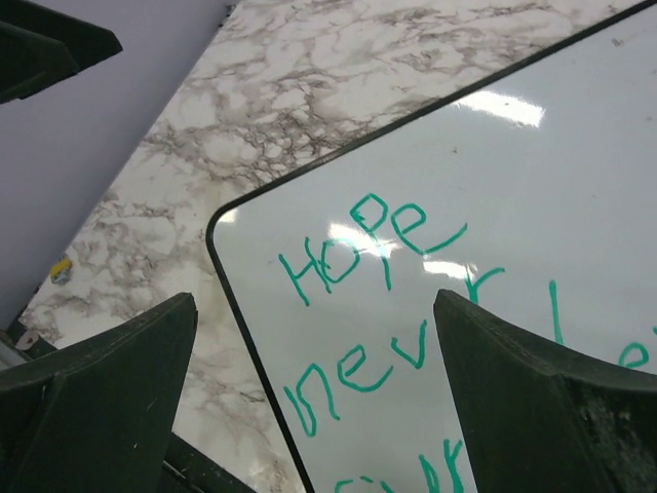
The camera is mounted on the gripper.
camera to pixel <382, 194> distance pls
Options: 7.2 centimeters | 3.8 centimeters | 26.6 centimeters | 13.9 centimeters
26.6 centimeters
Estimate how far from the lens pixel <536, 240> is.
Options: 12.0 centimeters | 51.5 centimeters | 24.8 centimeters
24.8 centimeters
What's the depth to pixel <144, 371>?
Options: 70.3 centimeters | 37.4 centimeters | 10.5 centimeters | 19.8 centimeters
10.5 centimeters
